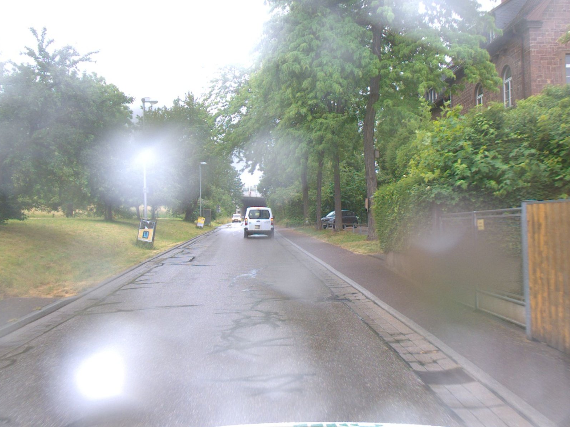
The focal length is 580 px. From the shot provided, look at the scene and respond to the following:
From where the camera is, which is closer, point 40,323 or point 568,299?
point 568,299

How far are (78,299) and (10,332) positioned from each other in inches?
124

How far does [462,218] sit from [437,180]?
1.26m

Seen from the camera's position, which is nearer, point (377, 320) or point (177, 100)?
point (377, 320)

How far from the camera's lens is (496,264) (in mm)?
10330

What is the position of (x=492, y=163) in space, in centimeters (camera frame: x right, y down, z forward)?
(373, -86, 1018)

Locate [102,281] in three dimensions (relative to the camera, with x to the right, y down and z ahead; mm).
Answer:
(-4292, 1540, 13736)

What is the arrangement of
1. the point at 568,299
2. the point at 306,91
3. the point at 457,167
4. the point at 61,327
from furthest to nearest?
the point at 306,91, the point at 457,167, the point at 61,327, the point at 568,299

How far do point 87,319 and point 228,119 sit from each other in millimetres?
39361

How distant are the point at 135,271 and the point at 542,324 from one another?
12428 millimetres

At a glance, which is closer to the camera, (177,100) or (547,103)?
(547,103)

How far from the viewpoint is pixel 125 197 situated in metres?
32.9

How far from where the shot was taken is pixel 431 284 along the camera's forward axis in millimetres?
10740

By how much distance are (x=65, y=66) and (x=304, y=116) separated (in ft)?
63.2

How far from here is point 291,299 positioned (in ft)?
33.2

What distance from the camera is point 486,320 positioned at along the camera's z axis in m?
7.89

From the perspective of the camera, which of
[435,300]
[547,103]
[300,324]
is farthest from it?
[547,103]

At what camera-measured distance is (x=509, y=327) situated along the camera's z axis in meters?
7.25

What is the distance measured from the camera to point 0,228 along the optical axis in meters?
18.0

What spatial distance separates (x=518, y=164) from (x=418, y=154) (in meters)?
2.15

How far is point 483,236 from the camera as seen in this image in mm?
10280

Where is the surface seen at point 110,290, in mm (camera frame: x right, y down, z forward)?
(-3725, 1582, 12511)

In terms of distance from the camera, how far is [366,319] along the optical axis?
8196 millimetres
